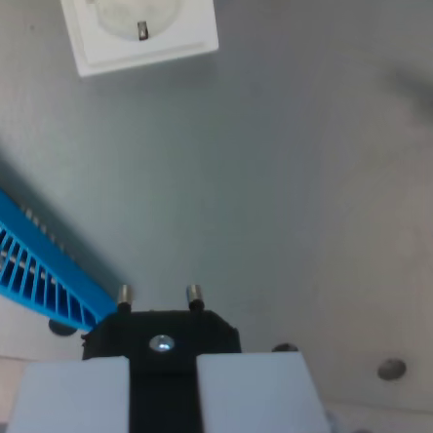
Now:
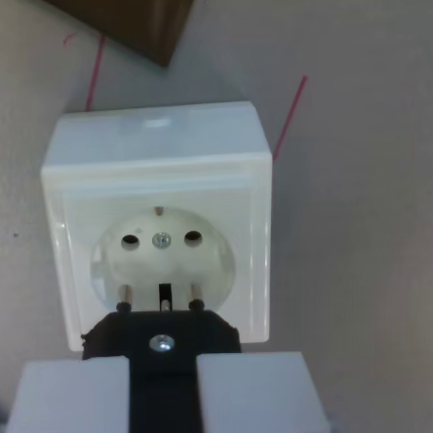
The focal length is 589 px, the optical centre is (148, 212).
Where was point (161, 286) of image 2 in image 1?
[139, 23]
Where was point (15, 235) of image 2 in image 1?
[31, 27]
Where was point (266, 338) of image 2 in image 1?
[215, 49]
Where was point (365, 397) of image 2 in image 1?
[316, 146]
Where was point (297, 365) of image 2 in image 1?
on the gripper
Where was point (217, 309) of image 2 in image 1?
[177, 21]
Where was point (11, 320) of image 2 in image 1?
[37, 106]
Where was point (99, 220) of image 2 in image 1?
out of view
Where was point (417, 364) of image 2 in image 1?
[352, 110]
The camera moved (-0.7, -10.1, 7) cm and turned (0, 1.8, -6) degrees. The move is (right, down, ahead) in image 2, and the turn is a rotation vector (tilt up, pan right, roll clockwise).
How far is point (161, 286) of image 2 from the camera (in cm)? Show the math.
Match in image 1: (139, 23)
Lens distortion: small
Without the rotation = (139, 23) rotated by (0, -1.8, 6) degrees = (140, 22)
Parallax in y = 22 - 286 = -264 px
Pixels from centre = 22 - 212 = -190 px
Depth = (focal length · move down - pixels from centre · move ahead) / parallax = (589 · (-10.1) - (-190) · 7) / (-264) = (-5948.9 - (-1330)) / (-264) = -4618.9 / (-264) = 17.5 cm
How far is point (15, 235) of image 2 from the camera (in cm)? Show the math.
Match in image 1: (31, 27)
Lens distortion: small
Without the rotation = (31, 27) rotated by (0, -1.8, 6) degrees = (32, 14)
Parallax in y = 14 - 235 = -221 px
Pixels from centre = 14 - 212 = -198 px
Depth = (focal length · move down - pixels from centre · move ahead) / parallax = (589 · (-10.1) - (-198) · 7) / (-221) = (-5948.9 - (-1386)) / (-221) = -4562.9 / (-221) = 20.6 cm
